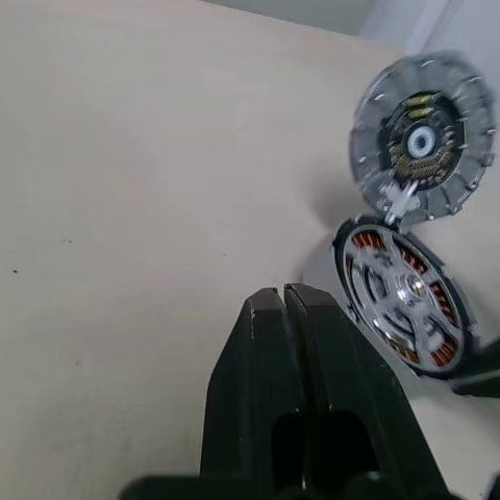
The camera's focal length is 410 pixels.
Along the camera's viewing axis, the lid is 21.5 cm out.
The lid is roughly 7.2 cm across.
